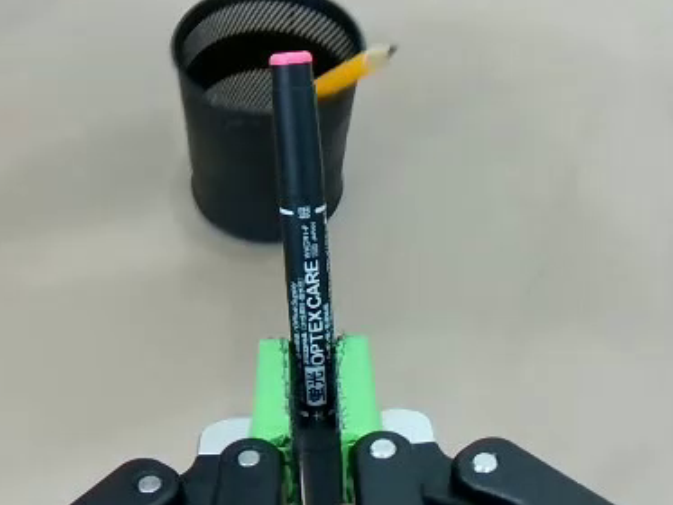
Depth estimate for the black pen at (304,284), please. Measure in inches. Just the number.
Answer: 5.1
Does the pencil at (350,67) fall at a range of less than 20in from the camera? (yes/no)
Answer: yes
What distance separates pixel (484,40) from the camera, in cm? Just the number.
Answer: 41.6
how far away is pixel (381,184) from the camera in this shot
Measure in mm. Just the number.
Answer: 348
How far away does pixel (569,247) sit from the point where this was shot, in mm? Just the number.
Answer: 338
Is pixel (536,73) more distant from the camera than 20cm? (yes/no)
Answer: yes
